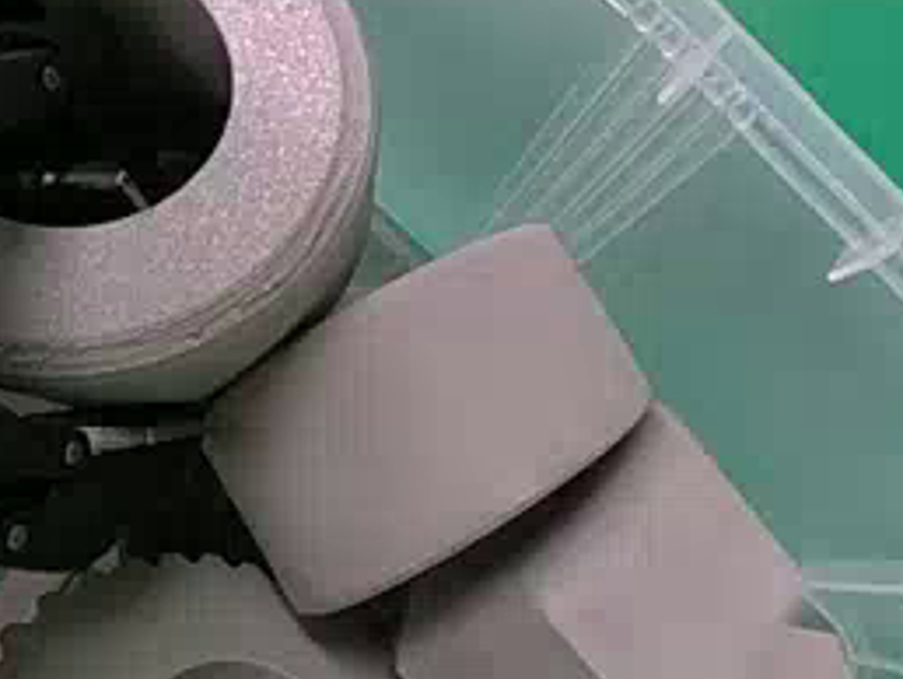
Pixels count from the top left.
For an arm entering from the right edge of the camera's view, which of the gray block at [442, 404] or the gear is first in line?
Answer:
the gray block
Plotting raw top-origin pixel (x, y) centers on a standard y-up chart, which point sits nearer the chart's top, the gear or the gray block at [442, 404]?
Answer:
the gear
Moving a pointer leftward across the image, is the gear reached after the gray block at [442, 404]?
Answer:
yes
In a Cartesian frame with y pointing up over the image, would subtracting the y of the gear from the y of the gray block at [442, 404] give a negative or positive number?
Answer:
positive
